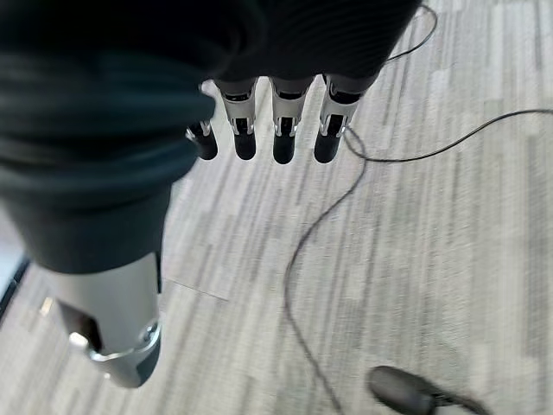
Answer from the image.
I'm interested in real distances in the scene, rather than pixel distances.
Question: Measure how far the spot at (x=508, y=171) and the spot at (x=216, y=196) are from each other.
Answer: Approx. 744 mm

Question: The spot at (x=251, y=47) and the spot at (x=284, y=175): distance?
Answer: Approx. 747 mm

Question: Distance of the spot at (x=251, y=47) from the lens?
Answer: Approx. 71 mm

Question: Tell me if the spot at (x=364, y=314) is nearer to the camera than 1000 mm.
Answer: Yes

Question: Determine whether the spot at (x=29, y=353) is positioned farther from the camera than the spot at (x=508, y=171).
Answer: Yes

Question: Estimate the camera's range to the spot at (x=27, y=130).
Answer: Approx. 47 mm

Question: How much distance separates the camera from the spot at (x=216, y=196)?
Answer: Approx. 881 mm

